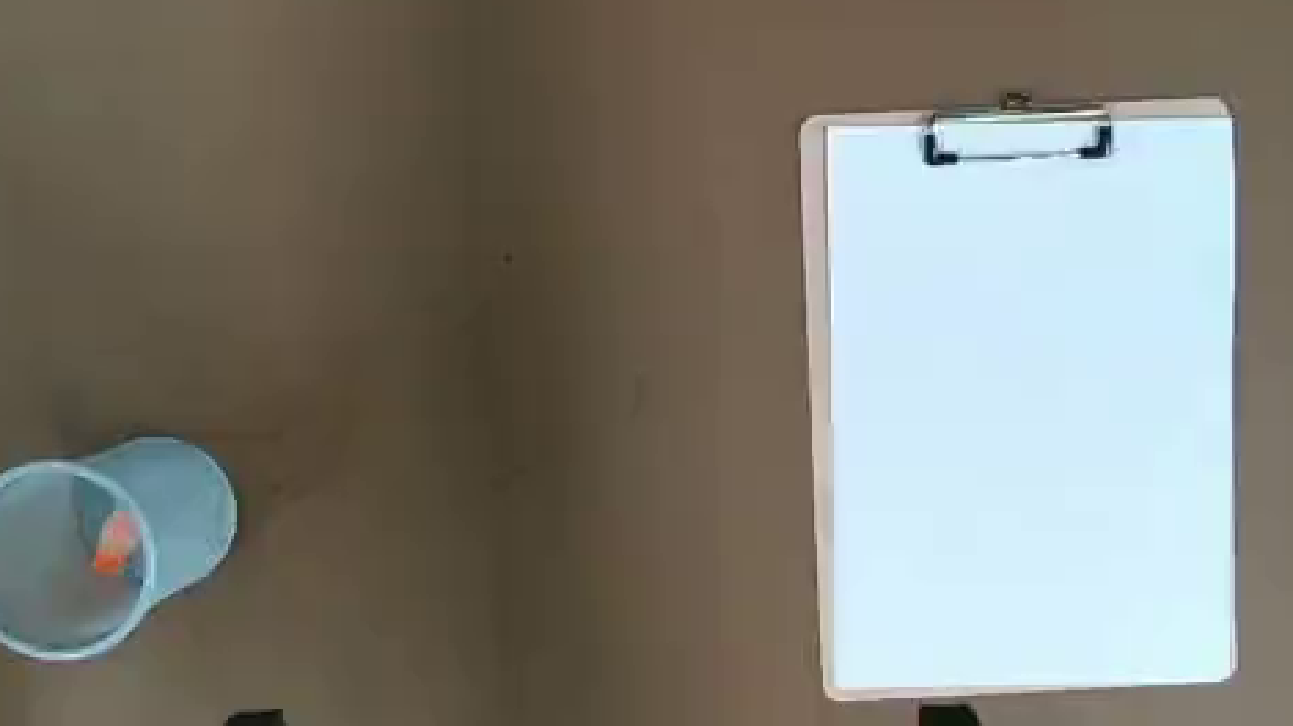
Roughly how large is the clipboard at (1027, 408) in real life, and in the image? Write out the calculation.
Actual span ~ 31.7 cm
Edge pixels: (1015, 94), (1039, 688)
Span in the image = sqrt((1039 - 1015)**2 + (688 - 94)**2) = 594 px
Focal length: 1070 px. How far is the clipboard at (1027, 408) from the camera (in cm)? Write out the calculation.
Depth = focal length * actual span / span in the image = 1070 * 31.7 / 594 = 57.1 cm
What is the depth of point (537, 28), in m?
0.554
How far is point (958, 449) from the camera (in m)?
0.565
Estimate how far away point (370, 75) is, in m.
0.555
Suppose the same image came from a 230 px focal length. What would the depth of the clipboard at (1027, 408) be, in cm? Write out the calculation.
Depth = focal length * actual span / span in the image = 230 * 31.7 / 594 = 12.3 cm
